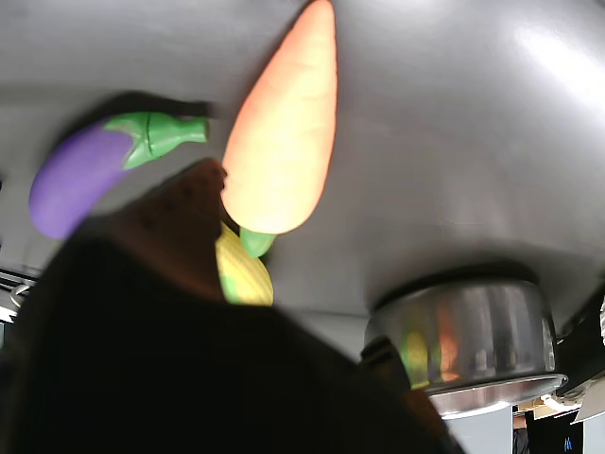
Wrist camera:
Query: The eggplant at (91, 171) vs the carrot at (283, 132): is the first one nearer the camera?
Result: nope
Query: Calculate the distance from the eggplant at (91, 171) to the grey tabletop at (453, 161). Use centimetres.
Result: roughly 18.9 cm
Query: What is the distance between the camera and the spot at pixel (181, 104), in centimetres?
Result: roughly 17.9 cm
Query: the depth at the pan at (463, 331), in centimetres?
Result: roughly 27.4 cm
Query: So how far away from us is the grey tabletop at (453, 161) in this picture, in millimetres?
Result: roughly 206 mm
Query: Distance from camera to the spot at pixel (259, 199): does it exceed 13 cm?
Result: yep
